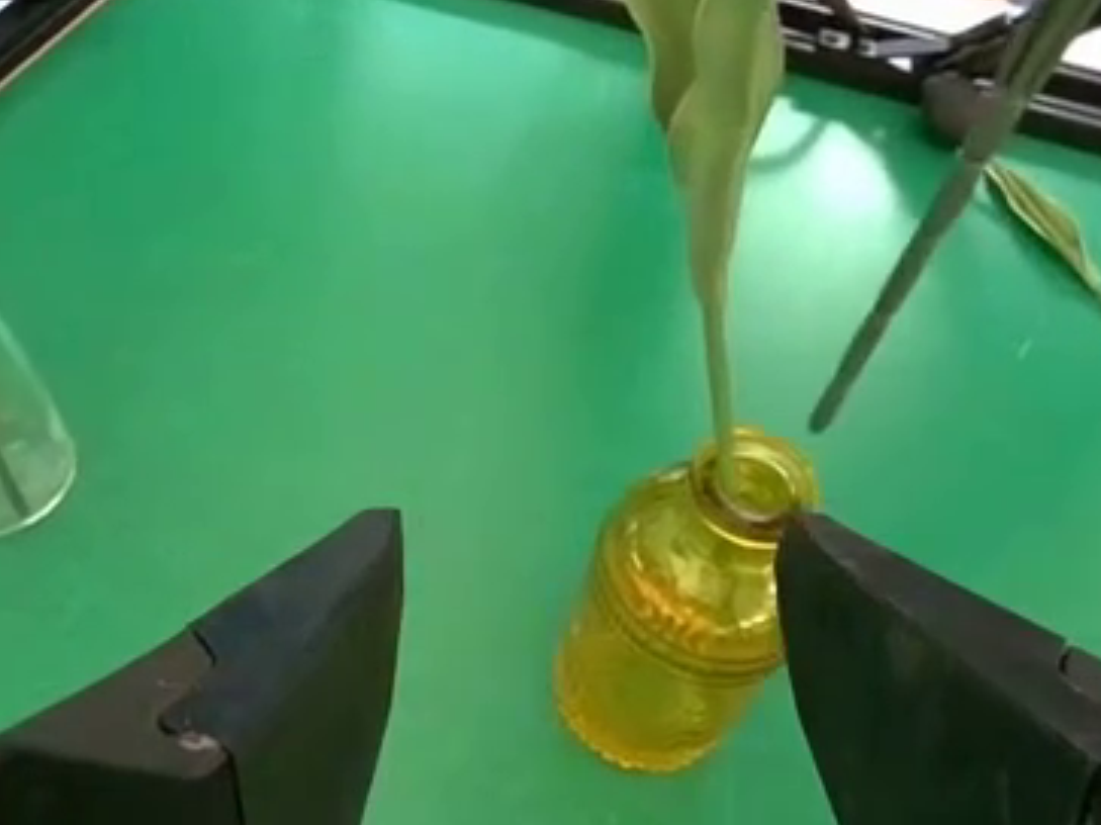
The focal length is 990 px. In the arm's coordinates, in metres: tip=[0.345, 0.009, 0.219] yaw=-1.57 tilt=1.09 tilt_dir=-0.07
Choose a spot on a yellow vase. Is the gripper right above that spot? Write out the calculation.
Yellow vase: at (671, 647)
Spot straight below the gripper: below the picture
Error right in the picture ≈ 0.055 m
Error up in the picture ≈ 0.061 m
Picture right, in the arm's axes = (cos(yaw), sin(yaw)) = (cos(-1.57), sin(-1.57)) = (0.001, -1.000)
Picture up, in the arm's axes = (-sin(yaw), cos(yaw)) = (1.000, 0.001)
Move = error right × picture right + error up × picture up = 0.055 × (0.001, -1.000) + 0.061 × (1.000, 0.001) = (0.061, -0.055) m
Goal = tip + move = (0.345, 0.009) + (0.061, -0.055) = (0.406, -0.046) m
Distance to move = √(0.061² + (-0.055)²) = 0.082 m
Lined up (within 0.02 m)? 0.082 ≥ 0.02, so no
